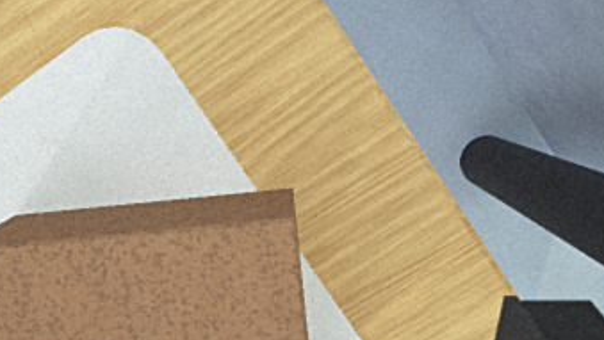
<question>The box at (143, 335) vs the spot at (501, 34), which is nearer the lens?</question>
<answer>The box at (143, 335).</answer>
<question>Checking: how far is the spot at (364, 161) from my camera right now?</question>
<answer>Around 18.9 cm.</answer>
<question>how far past the spot at (2, 278) is the spot at (45, 168), depth-wise</question>
<answer>Around 3.4 cm.</answer>
<question>How far is the spot at (373, 34) from me, looking through this camera?</question>
<answer>Around 111.0 cm.</answer>
